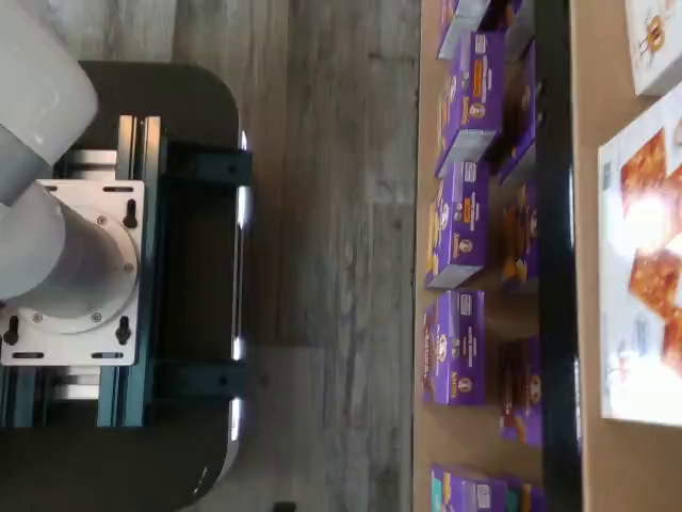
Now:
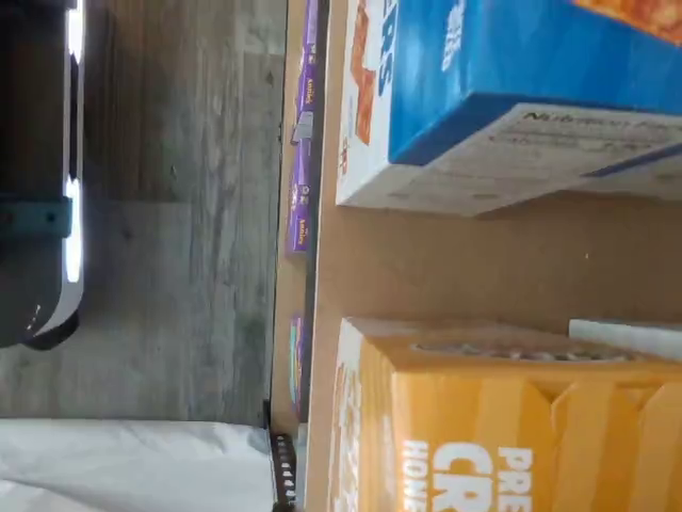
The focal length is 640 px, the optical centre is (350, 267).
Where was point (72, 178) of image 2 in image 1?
[236, 337]
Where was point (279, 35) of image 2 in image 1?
[407, 186]
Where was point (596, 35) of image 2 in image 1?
out of view
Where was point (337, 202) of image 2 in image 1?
[603, 415]
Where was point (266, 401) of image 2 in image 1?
out of view
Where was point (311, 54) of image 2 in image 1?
[457, 211]
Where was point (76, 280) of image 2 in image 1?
[235, 437]
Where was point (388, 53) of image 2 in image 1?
out of view
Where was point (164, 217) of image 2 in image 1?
[299, 361]
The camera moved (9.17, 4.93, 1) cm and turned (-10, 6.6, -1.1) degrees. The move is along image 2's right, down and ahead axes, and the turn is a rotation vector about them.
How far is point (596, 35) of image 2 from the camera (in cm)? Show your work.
Match in image 1: out of view, so can't triangulate
Estimated depth ≈ 12.1 cm
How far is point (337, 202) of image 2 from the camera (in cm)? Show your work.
Match in image 1: (603, 415)
Lens distortion: small
With the camera's turn undone = (603, 415) rotated by (10, -6.6, 1.1) degrees = (514, 301)
Shift in x = 514 - 337 = 177 px
Pixels from centre = 514 - 350 = 164 px
Depth = (focal length × move right - pixels from centre × move ahead) / shift = (640 × 9.17 - 164 × 1) / 177 = (5868.8 - 164) / 177 = 5704.8 / 177 = 32.2 cm
